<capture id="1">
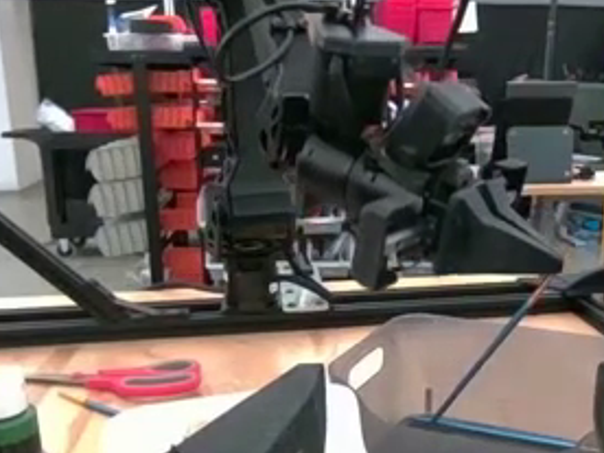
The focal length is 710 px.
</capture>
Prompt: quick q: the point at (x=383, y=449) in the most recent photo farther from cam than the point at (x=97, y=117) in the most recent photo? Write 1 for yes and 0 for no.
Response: 0

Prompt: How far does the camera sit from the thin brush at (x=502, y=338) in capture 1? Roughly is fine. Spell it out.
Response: Nineteen inches.

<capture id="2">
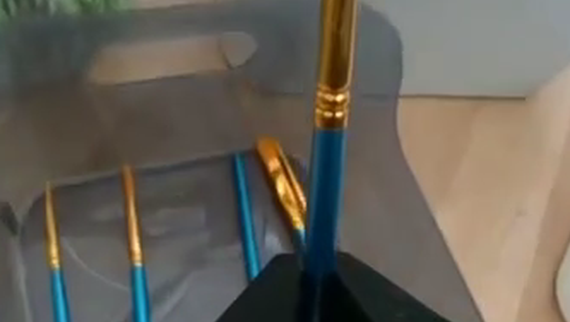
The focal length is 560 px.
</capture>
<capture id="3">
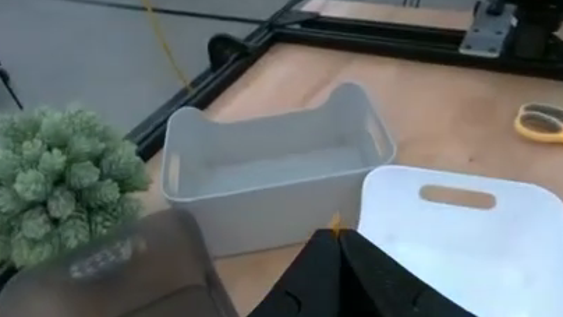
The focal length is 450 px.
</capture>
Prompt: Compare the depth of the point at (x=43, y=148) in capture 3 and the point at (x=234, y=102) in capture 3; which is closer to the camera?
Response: The point at (x=43, y=148) in capture 3.

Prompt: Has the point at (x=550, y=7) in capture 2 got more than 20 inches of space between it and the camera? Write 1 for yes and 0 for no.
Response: 0

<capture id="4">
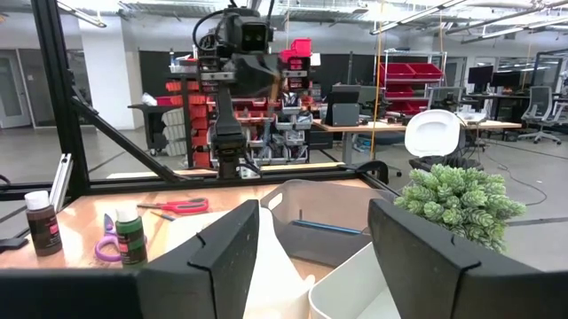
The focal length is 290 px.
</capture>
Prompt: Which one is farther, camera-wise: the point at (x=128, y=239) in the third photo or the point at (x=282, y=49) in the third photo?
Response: The point at (x=282, y=49) in the third photo.

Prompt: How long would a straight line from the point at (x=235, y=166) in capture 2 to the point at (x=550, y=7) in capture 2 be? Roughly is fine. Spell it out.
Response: Six inches.

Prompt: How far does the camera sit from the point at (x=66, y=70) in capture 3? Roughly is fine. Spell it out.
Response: One hundred five inches.

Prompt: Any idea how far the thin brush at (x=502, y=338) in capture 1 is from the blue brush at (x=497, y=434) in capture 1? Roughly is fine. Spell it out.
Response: Three inches.

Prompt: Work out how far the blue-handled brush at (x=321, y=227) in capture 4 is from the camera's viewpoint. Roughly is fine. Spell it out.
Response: Twenty inches.

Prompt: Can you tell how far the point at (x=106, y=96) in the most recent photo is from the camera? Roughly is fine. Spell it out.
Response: One hundred seventy-eight inches.

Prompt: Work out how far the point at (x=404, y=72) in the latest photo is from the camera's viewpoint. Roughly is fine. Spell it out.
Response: One hundred seventy inches.

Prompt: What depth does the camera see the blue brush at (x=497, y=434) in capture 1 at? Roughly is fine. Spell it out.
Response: Nineteen inches.

